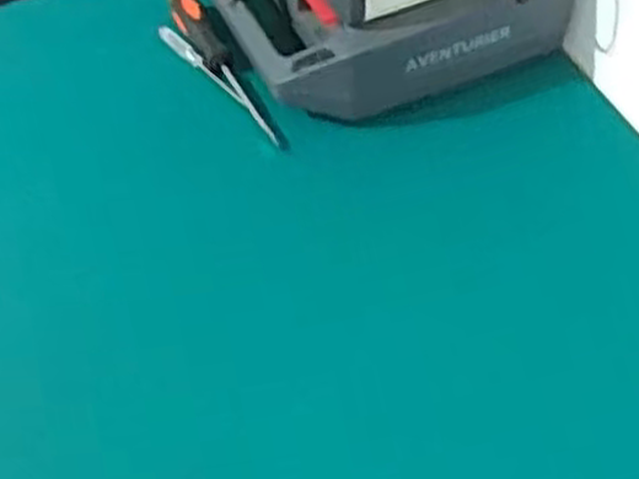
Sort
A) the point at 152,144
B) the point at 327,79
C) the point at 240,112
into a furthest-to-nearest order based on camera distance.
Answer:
the point at 152,144 → the point at 240,112 → the point at 327,79

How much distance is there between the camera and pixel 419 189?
77.0cm

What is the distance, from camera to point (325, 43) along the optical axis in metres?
0.684

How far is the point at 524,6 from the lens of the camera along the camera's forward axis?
2.310 feet

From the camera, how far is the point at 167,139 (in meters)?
0.838

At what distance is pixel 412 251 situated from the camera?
2.627 ft

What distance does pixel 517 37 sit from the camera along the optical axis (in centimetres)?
72.2

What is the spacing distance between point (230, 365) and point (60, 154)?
248 mm

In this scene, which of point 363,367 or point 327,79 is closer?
point 327,79

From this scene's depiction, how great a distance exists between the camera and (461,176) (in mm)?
761

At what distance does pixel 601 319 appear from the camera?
2.443 feet

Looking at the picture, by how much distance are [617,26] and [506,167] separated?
0.133m

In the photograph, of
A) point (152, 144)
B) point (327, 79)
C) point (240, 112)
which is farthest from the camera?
point (152, 144)

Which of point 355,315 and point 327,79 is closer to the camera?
point 327,79

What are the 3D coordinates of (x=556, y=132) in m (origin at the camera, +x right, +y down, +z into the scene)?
(0.186, -0.084, 0.735)

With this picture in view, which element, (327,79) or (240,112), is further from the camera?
(240,112)

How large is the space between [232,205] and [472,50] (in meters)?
0.248

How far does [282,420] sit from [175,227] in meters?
0.209

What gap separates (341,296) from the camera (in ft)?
2.724

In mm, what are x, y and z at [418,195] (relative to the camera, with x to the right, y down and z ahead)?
(82, -36, 774)

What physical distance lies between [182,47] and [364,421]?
37.4 cm

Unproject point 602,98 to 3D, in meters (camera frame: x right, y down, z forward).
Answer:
(0.226, -0.112, 0.746)

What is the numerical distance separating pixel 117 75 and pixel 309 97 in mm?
204
